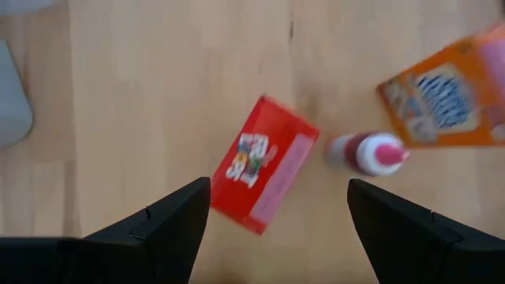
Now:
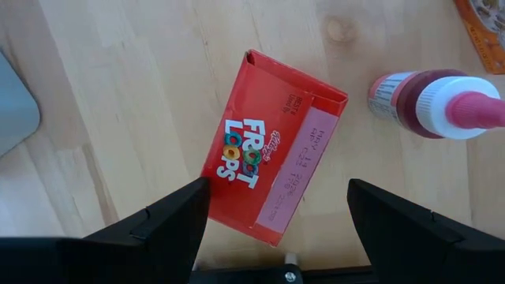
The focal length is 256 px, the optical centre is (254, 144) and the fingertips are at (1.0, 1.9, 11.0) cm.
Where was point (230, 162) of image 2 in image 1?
[238, 164]
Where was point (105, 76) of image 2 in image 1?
[110, 104]
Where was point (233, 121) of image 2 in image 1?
[246, 136]
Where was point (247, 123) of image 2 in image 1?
[256, 138]
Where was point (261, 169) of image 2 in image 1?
[260, 173]
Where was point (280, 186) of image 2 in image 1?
[269, 185]
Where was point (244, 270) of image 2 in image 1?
out of view
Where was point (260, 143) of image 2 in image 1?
[262, 153]
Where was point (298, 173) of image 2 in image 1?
[283, 176]
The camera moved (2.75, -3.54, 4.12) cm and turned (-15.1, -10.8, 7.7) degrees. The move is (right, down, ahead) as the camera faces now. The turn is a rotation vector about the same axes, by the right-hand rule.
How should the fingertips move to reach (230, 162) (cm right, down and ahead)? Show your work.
In image 1: (238, 164)
Lens distortion: small
Corrected for the turn = (238, 164) rotated by (15.1, 10.8, -7.7) degrees = (285, 95)
Parallax in y = 95 - 162 = -67 px
Pixels from centre = 95 - 144 = -49 px
Depth = (focal length * move down - pixels from centre * move ahead) / parallax = (256 * (-3.54) - (-49) * 4.12) / (-67) = (-906.24 - (-201.88)) / (-67) = -704.36 / (-67) = 10.5 cm
Right of the camera = (x - centre x) * depth / focal length = (230 - 254) * 10.5 / 256 = -1.0 cm
Down from the camera = (y - centre y) * depth / focal length = (162 - 144) * 10.5 / 256 = 0.7 cm
Offset = (right, down, depth) - fingertips = (-1.0, 0.7, 10.5) - (1.0, 1.9, 11.0) = (-2.0, -1.2, -0.5) cm
Is that point where the fingertips would close? maybe
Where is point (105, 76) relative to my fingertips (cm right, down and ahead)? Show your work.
In image 1: (110, 104)
Lens distortion: small
Corrected for the turn = (110, 104) rotated by (15.1, 10.8, -7.7) degrees = (153, 54)
Parallax in x = 153 - 105 = 48 px
Pixels from centre = 153 - 254 = -101 px
Depth = (focal length * move right - pixels from centre * move ahead) / parallax = (256 * 2.75 - (-101) * 4.12) / 48 = (704 - (-416.12)) / 48 = 1120.12 / 48 = 23.3 cm
Right of the camera ≈ -13.8 cm
Down from the camera ≈ -6.3 cm
Offset = (right, down, depth) - fingertips = (-13.8, -6.3, 23.3) - (1.0, 1.9, 11.0) = (-14.8, -8.2, 12.3) cm
Is that point where the fingertips would close? no
